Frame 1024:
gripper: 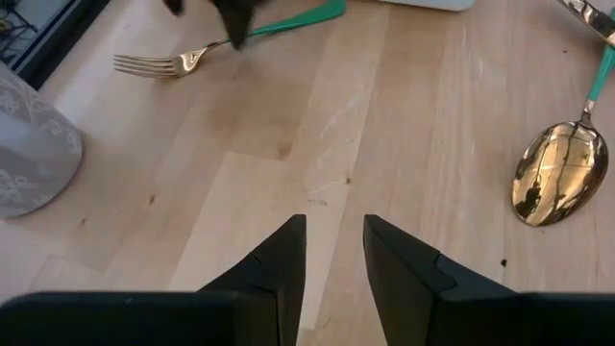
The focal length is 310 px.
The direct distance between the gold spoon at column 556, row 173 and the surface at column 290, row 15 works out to 24.2 cm.
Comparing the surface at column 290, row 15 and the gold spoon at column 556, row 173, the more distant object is the surface at column 290, row 15.
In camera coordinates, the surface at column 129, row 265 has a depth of 19.9 cm.
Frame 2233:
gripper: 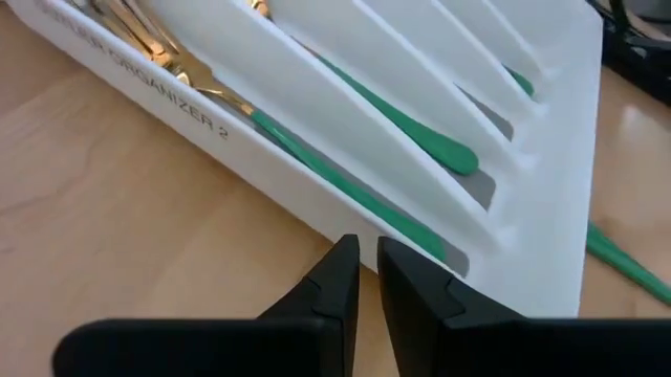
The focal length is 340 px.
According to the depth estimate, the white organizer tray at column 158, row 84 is 13.7 cm from the camera.
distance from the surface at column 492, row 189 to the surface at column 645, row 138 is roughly 21.9 cm
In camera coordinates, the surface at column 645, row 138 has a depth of 30.5 cm.
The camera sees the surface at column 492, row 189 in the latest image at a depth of 20.3 cm.
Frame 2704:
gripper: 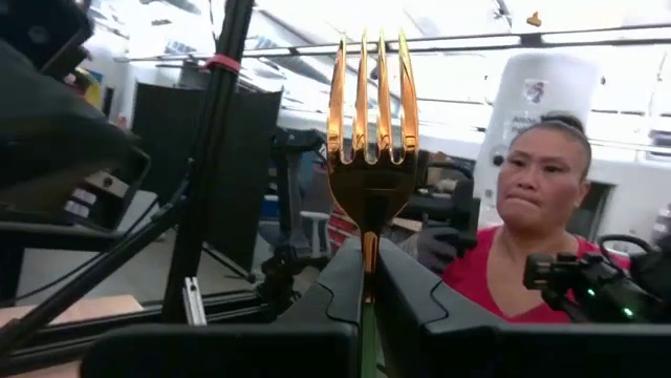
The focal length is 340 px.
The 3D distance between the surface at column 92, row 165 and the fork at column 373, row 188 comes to 11.6 cm.
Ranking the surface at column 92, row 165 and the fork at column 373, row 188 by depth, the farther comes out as the surface at column 92, row 165.
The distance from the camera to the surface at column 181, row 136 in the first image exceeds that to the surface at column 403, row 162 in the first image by 3.4 cm.
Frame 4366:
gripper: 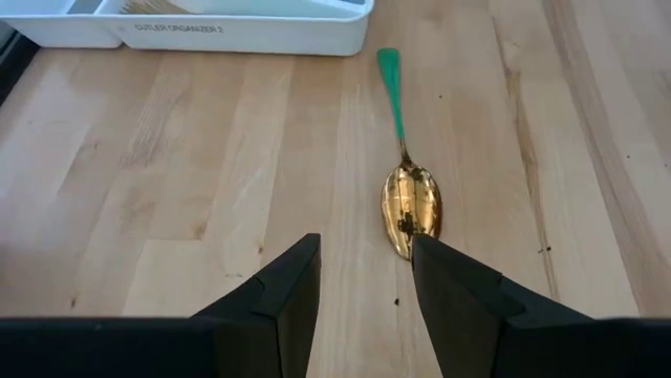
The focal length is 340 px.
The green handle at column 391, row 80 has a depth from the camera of 29.7 cm.
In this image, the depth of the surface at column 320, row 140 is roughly 27.6 cm.
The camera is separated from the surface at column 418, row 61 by 30.5 cm.
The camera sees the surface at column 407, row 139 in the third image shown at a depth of 8.2 cm.
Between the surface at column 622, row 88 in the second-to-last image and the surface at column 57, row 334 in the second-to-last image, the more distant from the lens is the surface at column 622, row 88 in the second-to-last image.
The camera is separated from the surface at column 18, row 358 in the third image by 41.7 cm.
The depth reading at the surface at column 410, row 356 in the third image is 6.4 cm.
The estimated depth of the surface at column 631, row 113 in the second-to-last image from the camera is 289.1 cm.
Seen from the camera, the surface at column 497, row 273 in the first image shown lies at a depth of 16.9 cm.
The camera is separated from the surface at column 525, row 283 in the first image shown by 16.5 cm.
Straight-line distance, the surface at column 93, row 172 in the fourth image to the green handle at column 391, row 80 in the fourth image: 26.9 cm.
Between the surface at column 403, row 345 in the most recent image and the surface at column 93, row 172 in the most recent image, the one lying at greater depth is the surface at column 93, row 172 in the most recent image.
